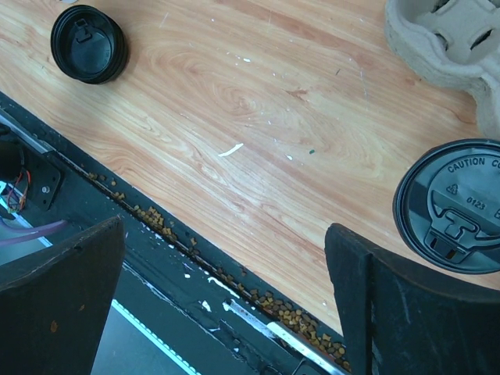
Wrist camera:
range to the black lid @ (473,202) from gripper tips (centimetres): 17.0
